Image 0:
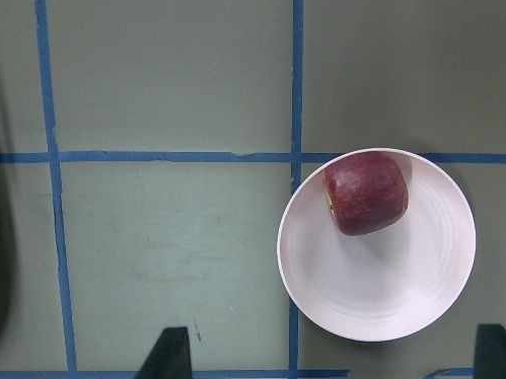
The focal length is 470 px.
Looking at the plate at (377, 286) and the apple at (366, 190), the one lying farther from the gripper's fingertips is the plate.
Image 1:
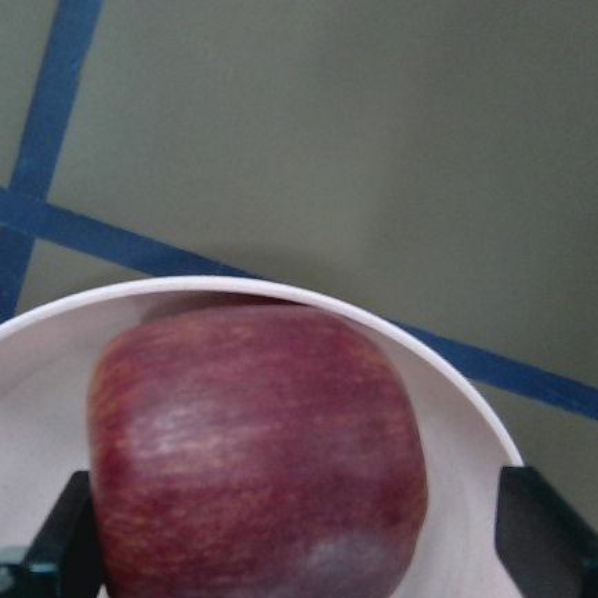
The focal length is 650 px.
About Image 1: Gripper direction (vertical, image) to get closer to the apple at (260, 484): up.
